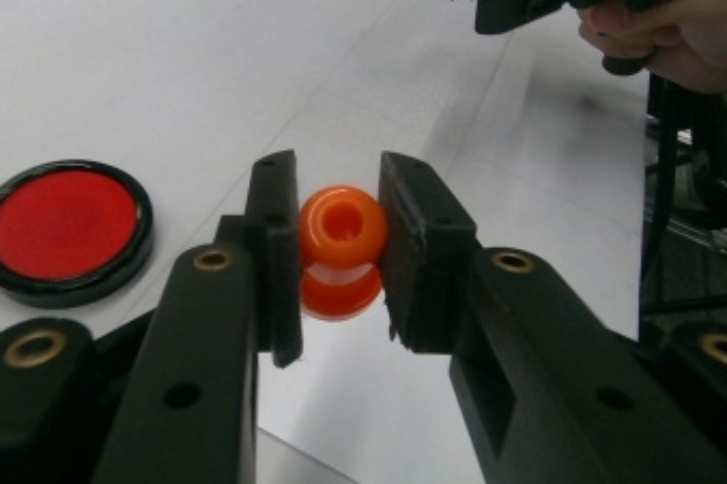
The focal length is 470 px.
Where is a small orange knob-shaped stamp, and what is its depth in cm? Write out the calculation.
Pixel: (340, 216)
Edge pixels: (343, 186), (343, 319)
Size in pixels = 319 − 186 = 133 px
Physical size ≈ 2.9 cm
Distance from the camera = focal length × physical size ÷ size in pixels = 470 × 2.9 ÷ 133 = 10.2 cm
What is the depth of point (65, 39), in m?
0.276
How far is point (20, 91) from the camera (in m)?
0.246
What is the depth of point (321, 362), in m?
0.184
